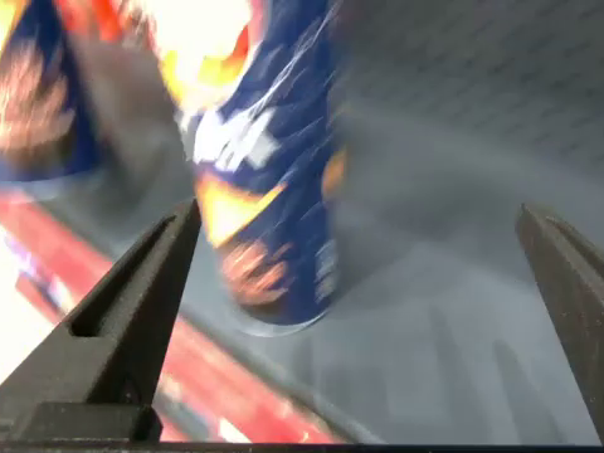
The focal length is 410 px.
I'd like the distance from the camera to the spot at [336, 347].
236 mm.
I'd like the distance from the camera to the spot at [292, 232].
196 mm.
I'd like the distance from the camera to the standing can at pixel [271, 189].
178 mm.
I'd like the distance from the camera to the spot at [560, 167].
363 mm.
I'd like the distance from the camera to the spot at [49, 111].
229 mm.
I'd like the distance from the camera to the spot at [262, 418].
219 mm.
